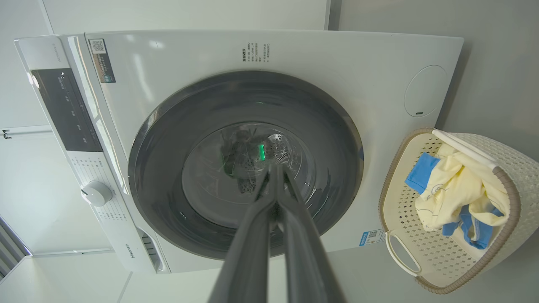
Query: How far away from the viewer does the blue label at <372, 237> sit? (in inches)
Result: 22.8 inches
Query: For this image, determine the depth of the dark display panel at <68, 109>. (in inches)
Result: 12.6 inches
